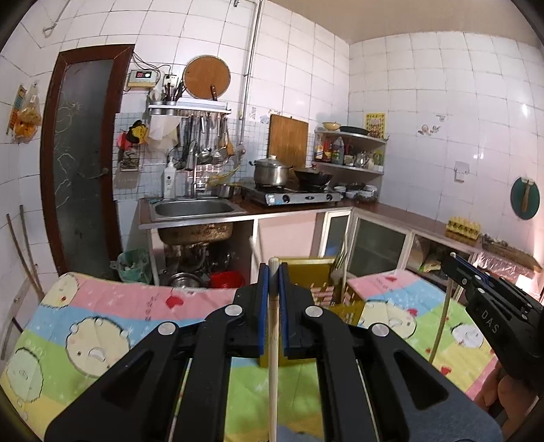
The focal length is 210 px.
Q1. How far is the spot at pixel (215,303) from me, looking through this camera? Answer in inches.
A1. ~16.5 in

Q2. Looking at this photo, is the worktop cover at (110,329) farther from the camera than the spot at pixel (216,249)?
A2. No

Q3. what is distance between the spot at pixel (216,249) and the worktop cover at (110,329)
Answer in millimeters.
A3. ~1277 mm

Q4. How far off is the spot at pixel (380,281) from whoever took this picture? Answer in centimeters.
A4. ~54.6 cm

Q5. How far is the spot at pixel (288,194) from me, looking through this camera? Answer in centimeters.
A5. ~137.0 cm

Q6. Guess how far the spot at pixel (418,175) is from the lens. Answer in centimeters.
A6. ~164.7 cm

